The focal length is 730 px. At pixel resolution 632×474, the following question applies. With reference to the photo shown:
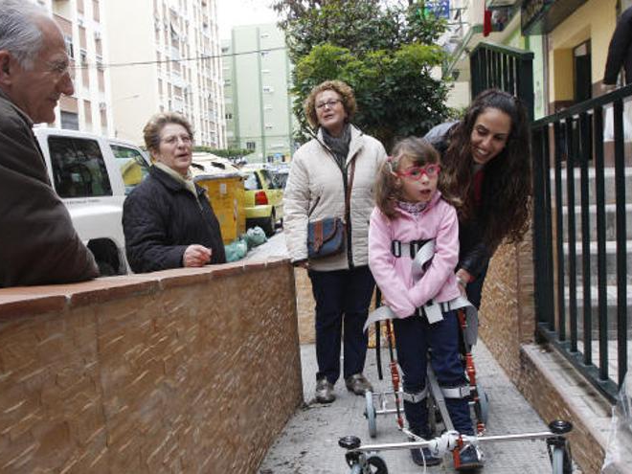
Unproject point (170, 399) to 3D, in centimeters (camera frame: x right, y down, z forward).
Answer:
(-46, 52, 229)

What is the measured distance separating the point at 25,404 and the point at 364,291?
3.23m

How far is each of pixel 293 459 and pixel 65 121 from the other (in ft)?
120

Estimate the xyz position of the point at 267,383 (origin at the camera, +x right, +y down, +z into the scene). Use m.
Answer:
(-0.25, 0.76, 3.76)

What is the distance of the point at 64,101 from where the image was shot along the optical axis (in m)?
37.1

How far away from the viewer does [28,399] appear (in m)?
1.41

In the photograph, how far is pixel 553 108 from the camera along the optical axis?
1287cm

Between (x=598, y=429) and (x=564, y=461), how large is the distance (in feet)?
0.73

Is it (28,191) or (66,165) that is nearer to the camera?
(28,191)

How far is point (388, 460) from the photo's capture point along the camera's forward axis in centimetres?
348

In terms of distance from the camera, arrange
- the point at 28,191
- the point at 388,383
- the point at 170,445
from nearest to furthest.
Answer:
the point at 28,191, the point at 170,445, the point at 388,383

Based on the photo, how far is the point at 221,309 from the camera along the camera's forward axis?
303cm

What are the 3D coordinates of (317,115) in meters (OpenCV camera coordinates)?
(0.01, -0.76, 4.54)

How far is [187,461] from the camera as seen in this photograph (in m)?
2.37

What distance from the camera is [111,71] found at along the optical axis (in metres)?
55.8

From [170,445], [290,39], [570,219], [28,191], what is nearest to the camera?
[28,191]

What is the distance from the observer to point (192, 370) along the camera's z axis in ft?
8.34

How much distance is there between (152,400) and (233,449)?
1.00m

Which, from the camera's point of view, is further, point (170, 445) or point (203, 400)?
point (203, 400)

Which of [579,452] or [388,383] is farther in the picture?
[388,383]

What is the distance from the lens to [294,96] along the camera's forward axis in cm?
1075

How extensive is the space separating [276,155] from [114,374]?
6442cm

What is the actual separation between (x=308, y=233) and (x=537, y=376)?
1516 mm
